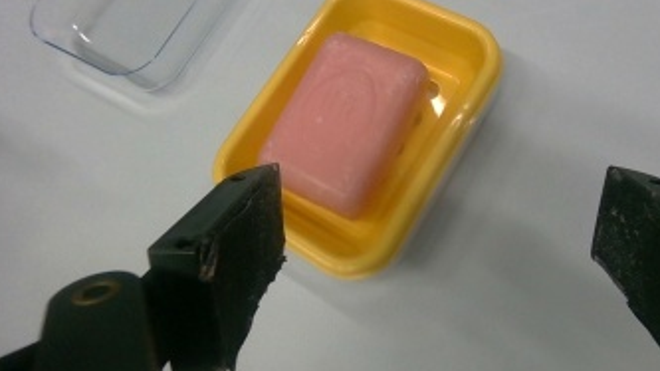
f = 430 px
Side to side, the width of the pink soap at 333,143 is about 2.1 inches.
